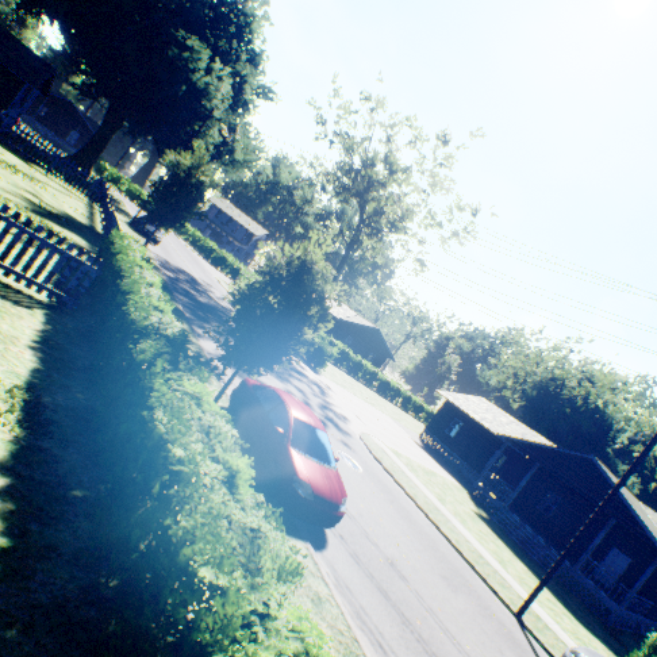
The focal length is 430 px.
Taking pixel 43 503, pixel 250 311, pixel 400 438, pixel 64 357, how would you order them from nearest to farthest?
pixel 43 503, pixel 64 357, pixel 250 311, pixel 400 438

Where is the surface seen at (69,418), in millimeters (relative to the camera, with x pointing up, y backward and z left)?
(-1536, -7457, 4340)

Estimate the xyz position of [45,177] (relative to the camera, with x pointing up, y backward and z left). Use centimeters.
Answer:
(1000, -3038, 1887)

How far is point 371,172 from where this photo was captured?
39885 millimetres

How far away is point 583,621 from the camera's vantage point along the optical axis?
17954 mm

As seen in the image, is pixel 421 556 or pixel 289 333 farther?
pixel 421 556

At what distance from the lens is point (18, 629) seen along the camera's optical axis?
157 inches

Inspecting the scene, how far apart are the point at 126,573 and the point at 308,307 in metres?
8.02

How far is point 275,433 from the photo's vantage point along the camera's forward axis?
10177 millimetres

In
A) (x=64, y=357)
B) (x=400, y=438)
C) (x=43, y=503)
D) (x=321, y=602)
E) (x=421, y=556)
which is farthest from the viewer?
(x=400, y=438)

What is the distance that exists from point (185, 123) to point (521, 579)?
1962 inches

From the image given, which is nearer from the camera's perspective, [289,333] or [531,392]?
[289,333]

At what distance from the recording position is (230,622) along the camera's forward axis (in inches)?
128

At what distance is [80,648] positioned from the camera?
4.17 meters

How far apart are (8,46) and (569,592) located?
170ft

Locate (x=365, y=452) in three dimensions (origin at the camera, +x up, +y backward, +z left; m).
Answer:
(-5.77, -19.74, -1.76)

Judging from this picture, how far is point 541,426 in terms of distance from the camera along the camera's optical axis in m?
59.8

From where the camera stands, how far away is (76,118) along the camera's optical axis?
70.1 metres

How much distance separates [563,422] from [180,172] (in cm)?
5466

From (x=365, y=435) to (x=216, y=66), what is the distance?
137ft

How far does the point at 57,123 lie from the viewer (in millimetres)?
73414

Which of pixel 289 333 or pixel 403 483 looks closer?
pixel 289 333

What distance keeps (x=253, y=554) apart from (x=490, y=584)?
42.5 ft
